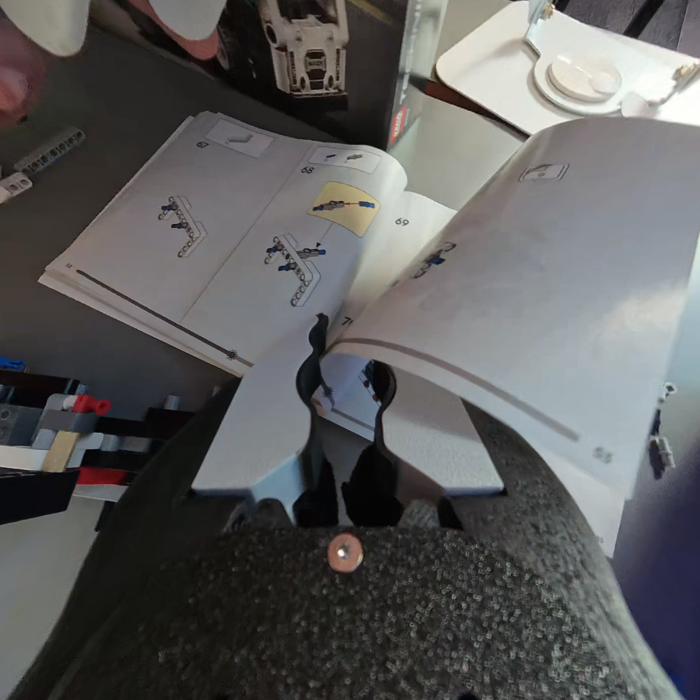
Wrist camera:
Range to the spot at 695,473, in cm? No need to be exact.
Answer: 17
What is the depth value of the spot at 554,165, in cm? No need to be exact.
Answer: 12
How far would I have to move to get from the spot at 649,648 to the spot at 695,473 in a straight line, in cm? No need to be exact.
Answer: 10
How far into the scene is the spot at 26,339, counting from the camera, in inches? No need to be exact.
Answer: 7
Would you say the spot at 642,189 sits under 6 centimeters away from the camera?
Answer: no
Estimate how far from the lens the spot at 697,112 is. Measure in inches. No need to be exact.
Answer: 10
